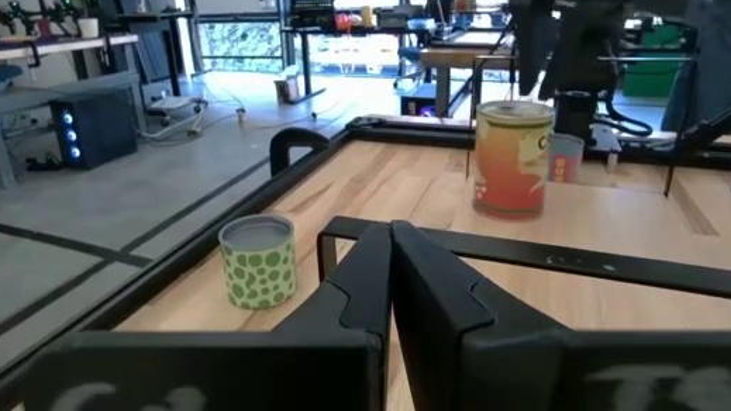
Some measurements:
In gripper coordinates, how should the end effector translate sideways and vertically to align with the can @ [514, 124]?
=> right: 13.8 centimetres, then down: 5.0 centimetres
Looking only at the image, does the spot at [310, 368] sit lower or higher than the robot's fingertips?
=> lower
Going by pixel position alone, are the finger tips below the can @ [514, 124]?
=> yes
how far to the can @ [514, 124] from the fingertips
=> 32.7 centimetres
